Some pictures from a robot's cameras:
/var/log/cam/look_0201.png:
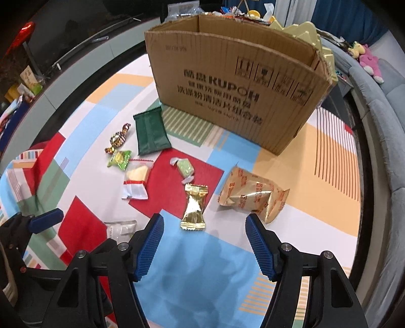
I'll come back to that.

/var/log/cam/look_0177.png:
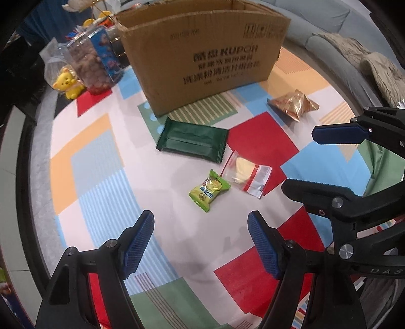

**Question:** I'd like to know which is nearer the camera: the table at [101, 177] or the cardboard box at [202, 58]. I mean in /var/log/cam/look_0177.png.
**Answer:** The cardboard box is closer to the camera.

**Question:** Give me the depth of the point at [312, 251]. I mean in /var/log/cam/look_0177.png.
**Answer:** Looks like 0.063 meters.

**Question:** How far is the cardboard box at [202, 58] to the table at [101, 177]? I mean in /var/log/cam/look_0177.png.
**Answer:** Close to 0.220 meters.

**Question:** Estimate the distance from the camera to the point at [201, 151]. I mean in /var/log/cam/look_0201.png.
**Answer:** The camera is 0.230 meters from the point at [201, 151].

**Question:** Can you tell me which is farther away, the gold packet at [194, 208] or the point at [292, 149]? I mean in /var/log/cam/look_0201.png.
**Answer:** My answer is the point at [292, 149].

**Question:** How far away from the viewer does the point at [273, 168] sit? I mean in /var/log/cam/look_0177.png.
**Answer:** Depth: 0.201 meters.

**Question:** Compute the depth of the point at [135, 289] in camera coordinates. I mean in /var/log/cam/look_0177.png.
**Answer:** That's 0.155 meters.

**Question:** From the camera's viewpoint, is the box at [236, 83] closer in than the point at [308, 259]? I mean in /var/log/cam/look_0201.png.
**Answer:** Nope

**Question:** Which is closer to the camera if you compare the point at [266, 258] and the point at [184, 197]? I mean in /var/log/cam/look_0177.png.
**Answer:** The point at [266, 258] is closest.

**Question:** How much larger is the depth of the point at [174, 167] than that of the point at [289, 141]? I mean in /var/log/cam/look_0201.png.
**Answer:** It's 0.034 meters deeper.

